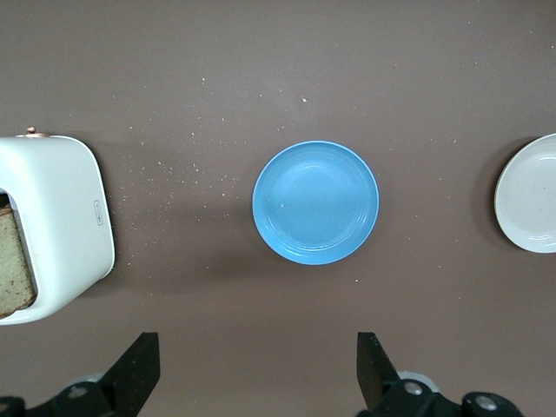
How wide is the blue plate, so I know how far to open the claw? Answer in millimeters.

198

